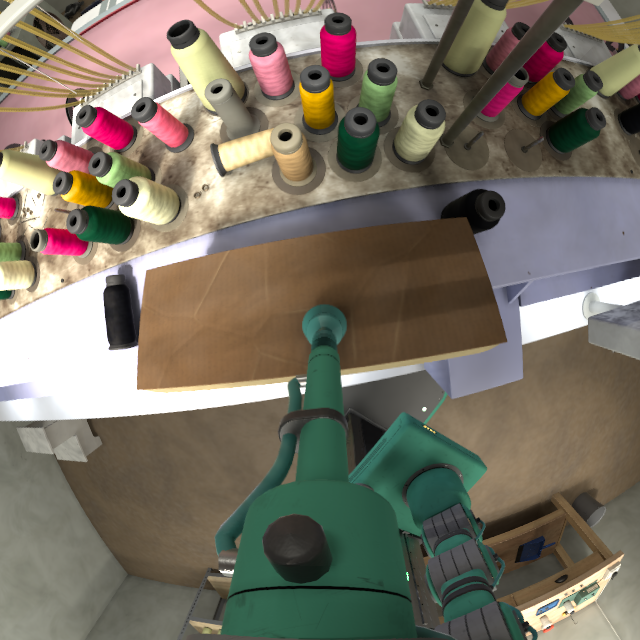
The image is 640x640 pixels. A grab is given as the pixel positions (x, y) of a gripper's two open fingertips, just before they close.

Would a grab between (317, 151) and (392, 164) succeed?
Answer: No

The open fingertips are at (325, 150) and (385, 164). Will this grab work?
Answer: No

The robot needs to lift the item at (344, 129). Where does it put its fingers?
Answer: [[328, 131], [388, 140]]

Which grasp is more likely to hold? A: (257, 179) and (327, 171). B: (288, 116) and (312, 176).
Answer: B

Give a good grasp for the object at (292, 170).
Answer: [[257, 144], [326, 153]]

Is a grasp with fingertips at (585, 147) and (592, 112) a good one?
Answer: Yes

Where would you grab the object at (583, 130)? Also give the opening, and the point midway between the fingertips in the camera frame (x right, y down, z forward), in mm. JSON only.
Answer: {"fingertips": [[570, 103], [596, 146]], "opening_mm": 70, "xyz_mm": [370, -273, 264]}

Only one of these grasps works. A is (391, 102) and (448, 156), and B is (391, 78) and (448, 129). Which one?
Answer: A

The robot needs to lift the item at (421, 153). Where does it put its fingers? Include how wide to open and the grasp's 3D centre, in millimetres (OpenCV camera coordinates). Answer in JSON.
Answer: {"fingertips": [[394, 99], [452, 153]], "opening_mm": 89, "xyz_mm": [114, -215, 286]}

